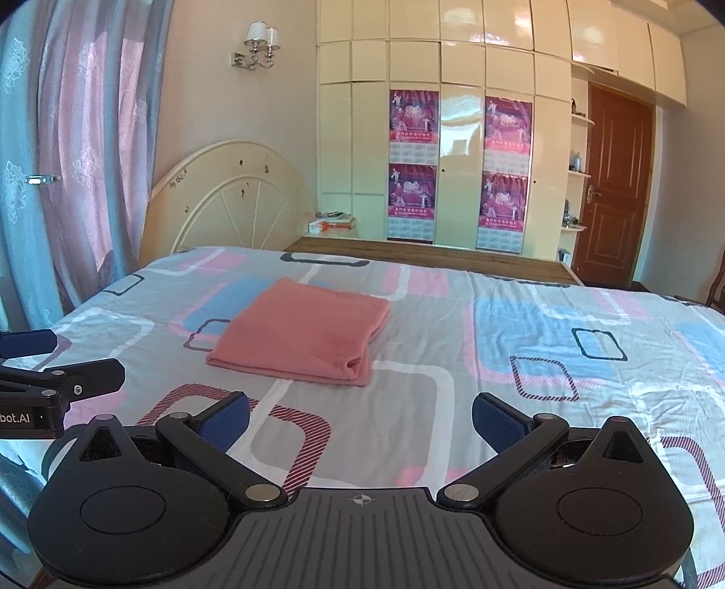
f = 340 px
What's the depth of pixel (x=595, y=421) in this frame?
0.395 m
Find the real distance, not the image one, between pixel (x=166, y=213) and pixel (x=554, y=407).
1.337 m
Estimate the extra distance from the camera to pixel (x=212, y=165) compared with pixel (x=285, y=306).
0.711 m
between pixel (x=166, y=213) and pixel (x=557, y=110) which is further from camera
Pixel (x=557, y=110)
Which of pixel (x=329, y=253) and pixel (x=554, y=407) is the camera farther from?
Pixel (x=329, y=253)
